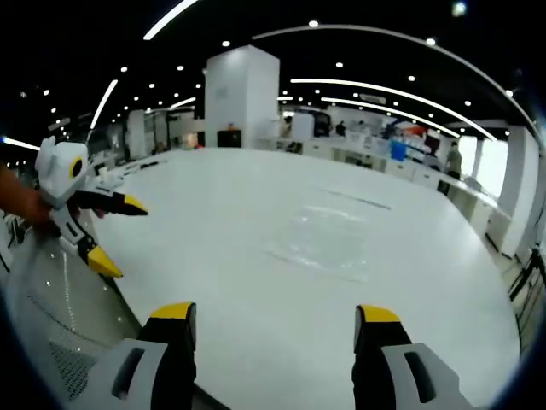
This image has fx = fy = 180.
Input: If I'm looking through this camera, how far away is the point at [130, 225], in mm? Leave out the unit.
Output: 337
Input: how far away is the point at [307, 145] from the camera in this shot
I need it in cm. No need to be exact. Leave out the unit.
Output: 225
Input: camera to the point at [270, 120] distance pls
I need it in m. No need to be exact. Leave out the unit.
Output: 2.52
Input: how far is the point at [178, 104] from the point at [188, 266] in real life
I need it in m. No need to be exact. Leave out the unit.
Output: 6.35
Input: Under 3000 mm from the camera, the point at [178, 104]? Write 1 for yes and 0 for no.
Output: 0
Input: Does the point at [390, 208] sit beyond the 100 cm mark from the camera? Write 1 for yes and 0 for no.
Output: 0
